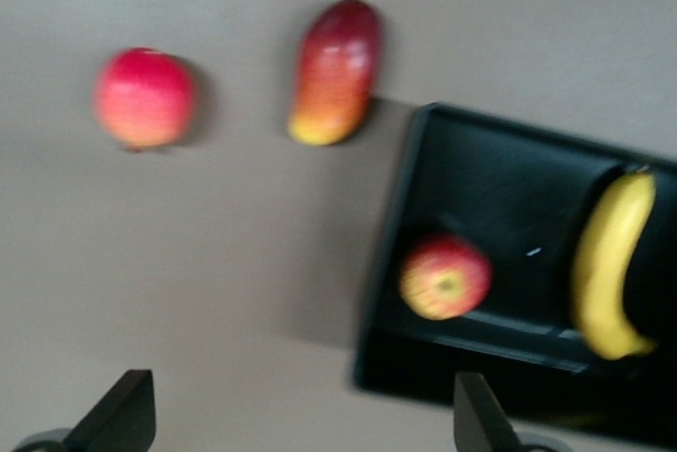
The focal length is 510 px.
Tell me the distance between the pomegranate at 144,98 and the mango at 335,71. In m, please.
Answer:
0.149 metres
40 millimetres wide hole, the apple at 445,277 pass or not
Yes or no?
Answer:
No
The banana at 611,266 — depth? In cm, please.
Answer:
45.7 centimetres
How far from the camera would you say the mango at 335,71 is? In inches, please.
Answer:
15.5 inches
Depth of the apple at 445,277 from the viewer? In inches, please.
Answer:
16.9 inches
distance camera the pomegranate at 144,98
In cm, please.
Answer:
39.3 centimetres
